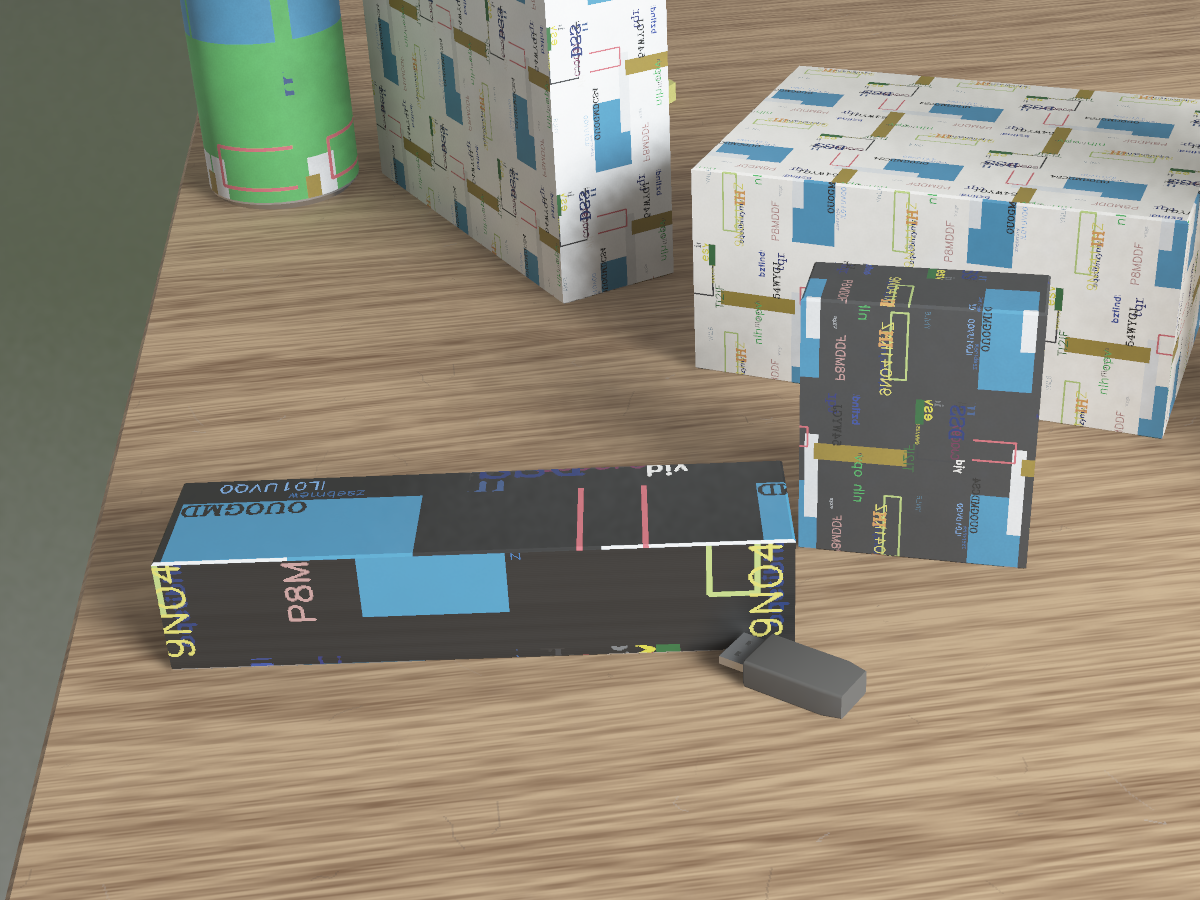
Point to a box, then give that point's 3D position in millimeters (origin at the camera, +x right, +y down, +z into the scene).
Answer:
(963, 207), at (127, -85, 628)

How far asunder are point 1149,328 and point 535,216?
26.4cm

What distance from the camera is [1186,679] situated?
0.519m

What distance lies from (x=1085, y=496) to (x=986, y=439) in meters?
0.075

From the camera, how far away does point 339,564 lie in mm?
526

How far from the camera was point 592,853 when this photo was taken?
1.532 ft

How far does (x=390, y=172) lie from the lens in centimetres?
89.7

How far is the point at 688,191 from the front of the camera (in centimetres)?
86.8

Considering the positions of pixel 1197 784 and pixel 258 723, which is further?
pixel 258 723

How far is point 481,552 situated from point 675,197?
0.377 m

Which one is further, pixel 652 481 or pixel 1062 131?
pixel 1062 131

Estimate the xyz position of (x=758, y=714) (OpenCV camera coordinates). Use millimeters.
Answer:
(45, 76, 514)

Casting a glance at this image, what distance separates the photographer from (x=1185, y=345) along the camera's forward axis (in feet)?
2.187

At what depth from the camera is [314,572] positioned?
1.731 ft

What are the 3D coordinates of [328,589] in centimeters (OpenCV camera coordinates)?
(-8.0, 4.1, 53.0)

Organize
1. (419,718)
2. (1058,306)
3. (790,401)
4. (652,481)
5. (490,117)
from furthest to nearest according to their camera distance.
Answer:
(490,117), (790,401), (1058,306), (652,481), (419,718)

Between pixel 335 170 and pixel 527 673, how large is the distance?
408 mm

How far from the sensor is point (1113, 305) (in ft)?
2.042
